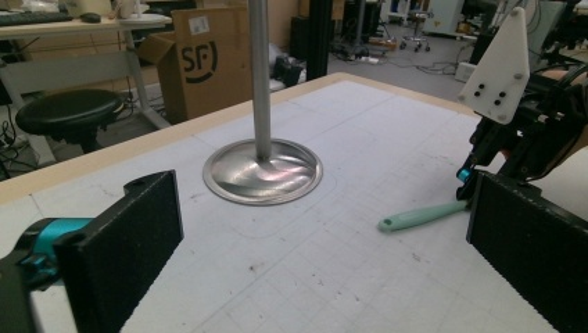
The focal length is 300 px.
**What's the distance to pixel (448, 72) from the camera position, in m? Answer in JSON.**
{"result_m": 3.129}

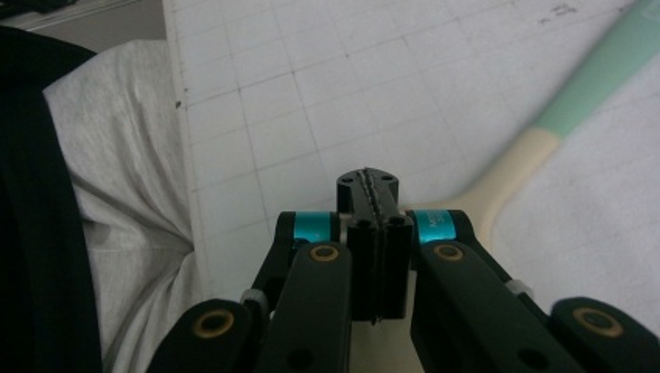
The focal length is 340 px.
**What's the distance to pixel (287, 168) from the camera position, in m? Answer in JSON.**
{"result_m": 0.125}

